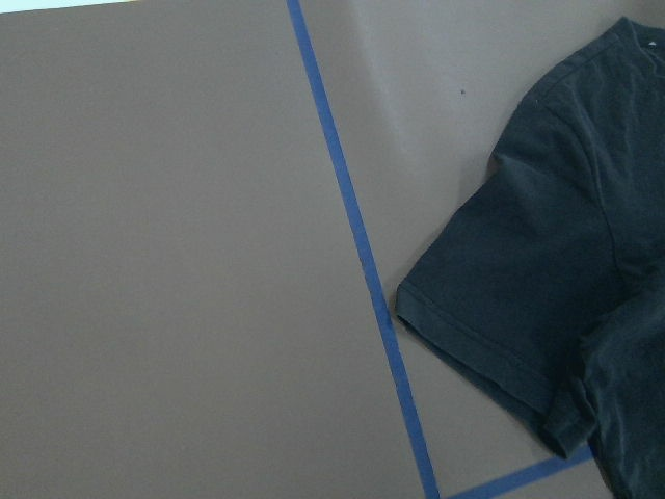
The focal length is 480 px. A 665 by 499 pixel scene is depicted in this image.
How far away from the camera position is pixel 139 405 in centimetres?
29.5

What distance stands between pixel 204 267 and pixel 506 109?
277 millimetres

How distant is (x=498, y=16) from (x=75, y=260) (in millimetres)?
397

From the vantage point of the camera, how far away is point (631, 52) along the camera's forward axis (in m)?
0.436

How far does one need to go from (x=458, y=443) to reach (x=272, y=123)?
0.261 meters

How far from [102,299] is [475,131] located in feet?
0.997

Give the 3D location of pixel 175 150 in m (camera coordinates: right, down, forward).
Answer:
(-0.111, -0.072, 0.340)

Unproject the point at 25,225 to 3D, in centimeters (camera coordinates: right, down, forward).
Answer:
(-19.8, -1.8, 31.0)

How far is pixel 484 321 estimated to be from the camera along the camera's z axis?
13.68 inches

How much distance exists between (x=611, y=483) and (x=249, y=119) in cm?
36.4

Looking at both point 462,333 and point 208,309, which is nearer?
point 208,309

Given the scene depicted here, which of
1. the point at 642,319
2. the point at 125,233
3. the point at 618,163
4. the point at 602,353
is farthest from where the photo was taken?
the point at 618,163

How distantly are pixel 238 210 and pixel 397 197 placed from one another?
11.8cm

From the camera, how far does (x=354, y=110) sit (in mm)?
375

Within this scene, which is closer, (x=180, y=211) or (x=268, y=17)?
(x=180, y=211)

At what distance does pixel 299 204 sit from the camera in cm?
34.7

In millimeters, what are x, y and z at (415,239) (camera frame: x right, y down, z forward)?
(61, -9, 357)

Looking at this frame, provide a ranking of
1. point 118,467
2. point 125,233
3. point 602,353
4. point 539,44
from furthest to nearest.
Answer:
point 539,44 → point 602,353 → point 125,233 → point 118,467

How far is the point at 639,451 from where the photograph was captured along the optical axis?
34.1 cm

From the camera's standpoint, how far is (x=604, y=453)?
0.336 meters

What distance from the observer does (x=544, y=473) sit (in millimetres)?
329

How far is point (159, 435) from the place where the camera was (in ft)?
0.960

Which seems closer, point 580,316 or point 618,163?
point 580,316
